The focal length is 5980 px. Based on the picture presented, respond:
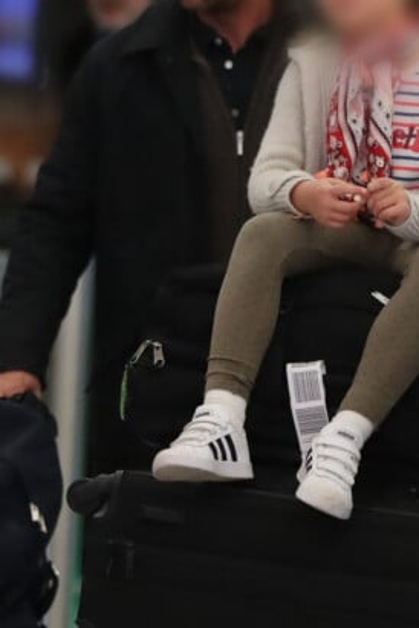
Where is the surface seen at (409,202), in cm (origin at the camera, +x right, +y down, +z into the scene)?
(27, -15, 813)

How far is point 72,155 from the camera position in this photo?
10114mm

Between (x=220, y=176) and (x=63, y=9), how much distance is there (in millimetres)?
12355

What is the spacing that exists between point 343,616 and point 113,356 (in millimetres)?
2084

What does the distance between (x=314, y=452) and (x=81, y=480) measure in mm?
674

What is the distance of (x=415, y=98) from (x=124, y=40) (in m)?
1.77

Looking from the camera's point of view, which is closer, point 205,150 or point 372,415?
point 372,415

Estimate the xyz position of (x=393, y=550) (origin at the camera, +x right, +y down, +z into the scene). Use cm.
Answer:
(25, 32, 800)

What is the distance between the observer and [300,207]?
8323 millimetres

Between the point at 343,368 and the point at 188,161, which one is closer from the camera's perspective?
the point at 343,368

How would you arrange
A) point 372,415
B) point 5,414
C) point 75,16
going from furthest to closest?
point 75,16 > point 5,414 > point 372,415

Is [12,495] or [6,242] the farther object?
[6,242]

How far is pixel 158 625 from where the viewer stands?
8253 mm

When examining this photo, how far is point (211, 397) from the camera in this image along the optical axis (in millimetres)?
8179

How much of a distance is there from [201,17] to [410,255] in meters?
1.82

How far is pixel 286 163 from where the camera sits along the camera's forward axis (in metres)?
8.57

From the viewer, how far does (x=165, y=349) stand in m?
8.59

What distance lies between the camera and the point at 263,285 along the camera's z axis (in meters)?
8.27

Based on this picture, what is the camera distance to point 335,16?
852cm

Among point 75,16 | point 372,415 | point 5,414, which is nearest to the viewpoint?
point 372,415

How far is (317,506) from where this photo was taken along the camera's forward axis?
7.92 metres

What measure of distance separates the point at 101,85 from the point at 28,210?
0.81 ft

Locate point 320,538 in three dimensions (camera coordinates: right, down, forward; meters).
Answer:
(0.15, 0.30, 8.07)
